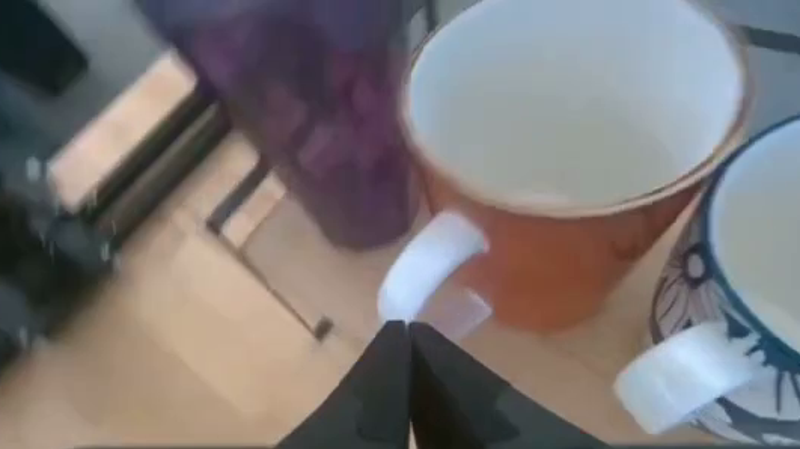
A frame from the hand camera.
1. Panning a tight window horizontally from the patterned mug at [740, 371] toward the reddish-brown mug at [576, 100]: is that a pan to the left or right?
left
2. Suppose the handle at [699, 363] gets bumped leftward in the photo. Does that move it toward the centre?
yes
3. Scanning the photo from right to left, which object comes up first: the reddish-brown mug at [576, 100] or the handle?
the handle
